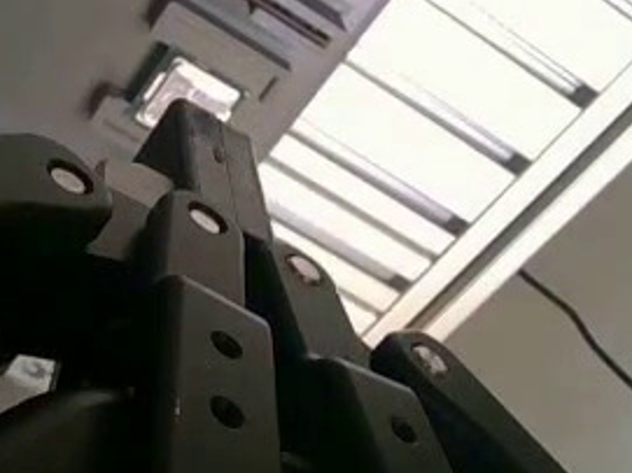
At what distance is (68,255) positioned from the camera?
106 mm

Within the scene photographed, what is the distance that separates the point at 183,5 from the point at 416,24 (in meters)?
0.096

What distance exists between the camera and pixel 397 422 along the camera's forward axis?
3.83 inches

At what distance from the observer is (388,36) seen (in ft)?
1.235

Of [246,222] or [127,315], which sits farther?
[246,222]

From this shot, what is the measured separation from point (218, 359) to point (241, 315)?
10 mm

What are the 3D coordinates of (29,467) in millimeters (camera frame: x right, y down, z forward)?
(-23, 19, 73)

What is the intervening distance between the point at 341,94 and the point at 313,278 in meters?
0.273

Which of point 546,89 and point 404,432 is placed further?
point 546,89

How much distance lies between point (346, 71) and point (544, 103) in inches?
3.40

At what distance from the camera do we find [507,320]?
1.268 m

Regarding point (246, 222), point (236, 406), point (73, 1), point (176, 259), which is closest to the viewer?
point (236, 406)

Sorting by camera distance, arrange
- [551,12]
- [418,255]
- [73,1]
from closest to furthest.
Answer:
[73,1], [551,12], [418,255]

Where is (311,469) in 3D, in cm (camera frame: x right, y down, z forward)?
(-0.1, 2.3, 9.4)

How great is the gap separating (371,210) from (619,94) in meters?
0.113

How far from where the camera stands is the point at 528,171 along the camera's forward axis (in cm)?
42.3

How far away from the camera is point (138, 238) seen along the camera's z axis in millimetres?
115

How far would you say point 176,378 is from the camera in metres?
0.083

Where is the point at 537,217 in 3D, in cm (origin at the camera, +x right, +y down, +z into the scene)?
(9.8, -0.9, 43.7)

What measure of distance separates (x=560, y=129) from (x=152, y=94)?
177 mm

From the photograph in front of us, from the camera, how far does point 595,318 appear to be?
1.080 m

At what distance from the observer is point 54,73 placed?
0.357 m

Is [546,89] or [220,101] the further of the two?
[546,89]
